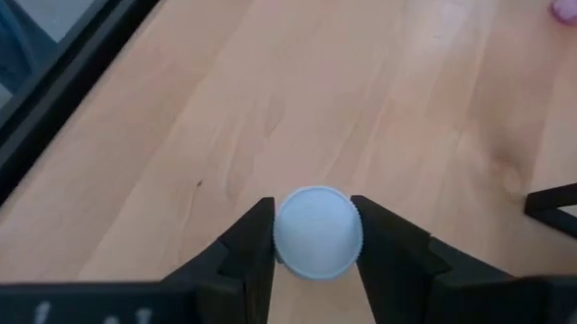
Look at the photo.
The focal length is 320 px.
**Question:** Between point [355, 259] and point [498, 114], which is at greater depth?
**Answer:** point [498, 114]

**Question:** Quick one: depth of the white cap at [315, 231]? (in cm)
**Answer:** 9.1

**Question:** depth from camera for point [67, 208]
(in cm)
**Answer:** 15.0

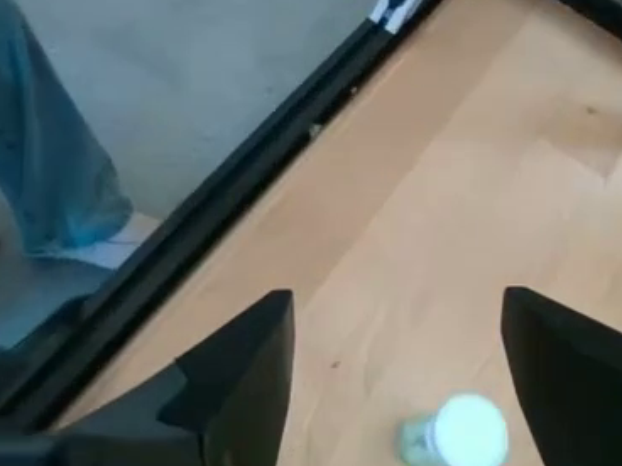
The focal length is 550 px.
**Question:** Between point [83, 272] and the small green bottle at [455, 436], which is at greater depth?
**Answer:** point [83, 272]

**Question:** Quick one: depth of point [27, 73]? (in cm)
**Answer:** 76.8

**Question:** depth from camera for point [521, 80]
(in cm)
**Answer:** 32.6

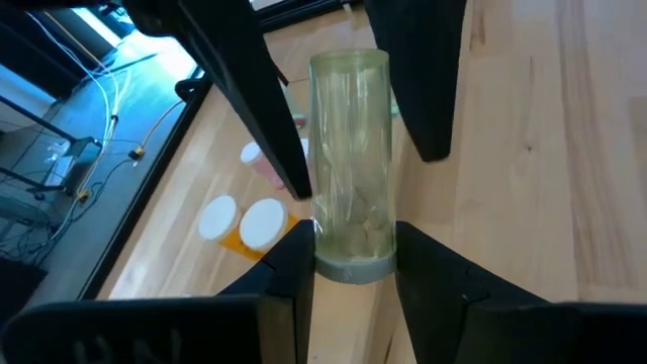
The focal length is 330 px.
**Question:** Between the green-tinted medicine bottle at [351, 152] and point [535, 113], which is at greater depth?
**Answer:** point [535, 113]

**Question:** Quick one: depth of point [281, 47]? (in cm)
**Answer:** 66.5

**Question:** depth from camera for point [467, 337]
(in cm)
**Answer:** 6.2

